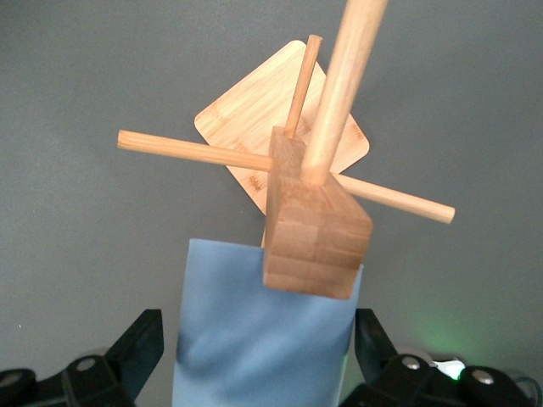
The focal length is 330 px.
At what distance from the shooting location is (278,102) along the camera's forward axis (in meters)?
0.386

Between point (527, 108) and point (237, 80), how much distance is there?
0.359 meters

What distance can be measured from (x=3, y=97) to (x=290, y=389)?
1.519 feet

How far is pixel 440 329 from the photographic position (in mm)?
495

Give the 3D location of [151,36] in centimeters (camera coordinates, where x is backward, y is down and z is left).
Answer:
(-37.3, -19.2, 14.0)

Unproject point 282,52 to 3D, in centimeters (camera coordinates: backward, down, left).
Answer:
(-37.2, -17.4, -0.9)

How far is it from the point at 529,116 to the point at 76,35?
0.551 m

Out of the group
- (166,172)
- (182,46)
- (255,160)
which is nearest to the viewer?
(255,160)

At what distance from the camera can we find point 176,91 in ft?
1.280

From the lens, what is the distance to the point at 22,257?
0.449m

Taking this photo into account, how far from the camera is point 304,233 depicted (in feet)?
0.273

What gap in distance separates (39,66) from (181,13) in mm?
178

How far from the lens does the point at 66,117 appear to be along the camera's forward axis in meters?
0.397

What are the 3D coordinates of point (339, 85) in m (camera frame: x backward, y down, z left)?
(-0.089, -0.032, -0.018)

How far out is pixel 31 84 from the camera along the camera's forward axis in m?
0.385

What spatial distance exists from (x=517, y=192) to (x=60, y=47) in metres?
0.597

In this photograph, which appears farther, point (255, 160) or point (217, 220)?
point (217, 220)

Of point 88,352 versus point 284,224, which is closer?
point 284,224

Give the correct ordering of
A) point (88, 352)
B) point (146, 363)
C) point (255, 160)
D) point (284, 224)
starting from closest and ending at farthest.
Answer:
point (284, 224), point (146, 363), point (255, 160), point (88, 352)

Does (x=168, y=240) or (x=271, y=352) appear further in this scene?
(x=168, y=240)

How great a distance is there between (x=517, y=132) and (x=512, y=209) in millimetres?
104

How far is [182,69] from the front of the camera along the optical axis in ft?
1.258

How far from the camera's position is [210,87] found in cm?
39.0
